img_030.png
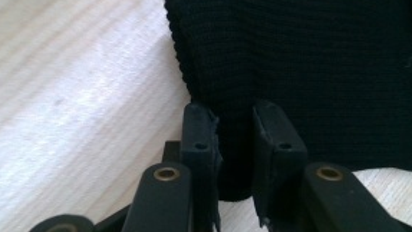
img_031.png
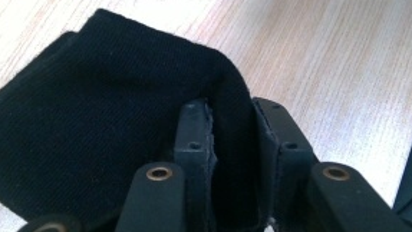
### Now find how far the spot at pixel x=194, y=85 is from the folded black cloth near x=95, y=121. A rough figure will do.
31 millimetres

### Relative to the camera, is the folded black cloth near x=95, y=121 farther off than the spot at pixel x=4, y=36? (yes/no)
no

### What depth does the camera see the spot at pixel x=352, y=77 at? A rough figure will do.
149 millimetres

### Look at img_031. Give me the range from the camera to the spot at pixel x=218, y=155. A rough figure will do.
87 millimetres

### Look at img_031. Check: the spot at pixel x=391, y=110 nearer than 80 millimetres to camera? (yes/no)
no

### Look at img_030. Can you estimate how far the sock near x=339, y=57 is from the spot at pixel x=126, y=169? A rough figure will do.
90 millimetres

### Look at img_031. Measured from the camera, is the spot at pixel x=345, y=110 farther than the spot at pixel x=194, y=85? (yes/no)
yes

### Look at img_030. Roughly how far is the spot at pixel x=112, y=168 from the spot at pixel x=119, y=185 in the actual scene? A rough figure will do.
7 millimetres

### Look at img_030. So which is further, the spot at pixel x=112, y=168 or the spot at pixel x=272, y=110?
the spot at pixel x=112, y=168

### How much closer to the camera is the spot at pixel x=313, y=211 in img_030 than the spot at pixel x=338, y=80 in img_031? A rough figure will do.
81 millimetres

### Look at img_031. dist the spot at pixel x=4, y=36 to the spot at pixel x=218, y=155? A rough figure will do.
109 millimetres

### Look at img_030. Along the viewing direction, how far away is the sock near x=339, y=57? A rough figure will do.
115 millimetres

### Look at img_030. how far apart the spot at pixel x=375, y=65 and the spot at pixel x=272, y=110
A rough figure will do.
55 millimetres

